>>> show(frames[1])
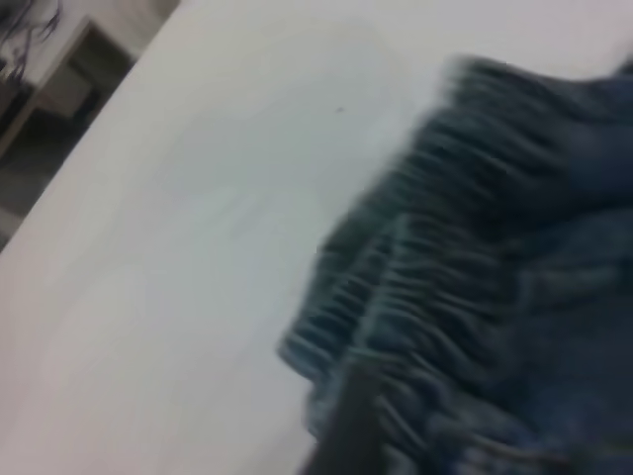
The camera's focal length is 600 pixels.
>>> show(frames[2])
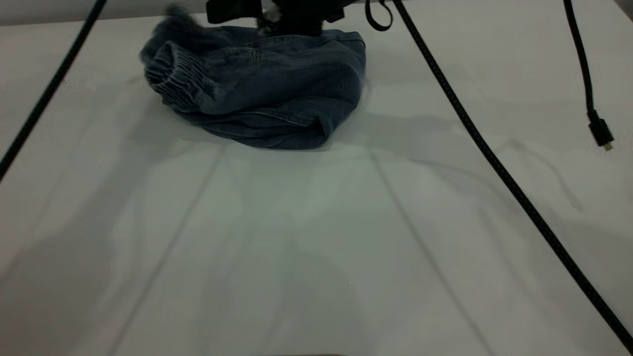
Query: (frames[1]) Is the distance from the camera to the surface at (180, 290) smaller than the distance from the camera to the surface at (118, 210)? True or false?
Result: true
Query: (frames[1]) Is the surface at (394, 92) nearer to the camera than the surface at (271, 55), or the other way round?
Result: the surface at (394, 92)
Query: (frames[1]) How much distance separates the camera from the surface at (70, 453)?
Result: 416 mm
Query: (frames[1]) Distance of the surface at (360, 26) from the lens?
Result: 410 mm
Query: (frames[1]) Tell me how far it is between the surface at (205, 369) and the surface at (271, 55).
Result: 246 mm
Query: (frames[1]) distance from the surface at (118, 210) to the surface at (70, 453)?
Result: 202 mm
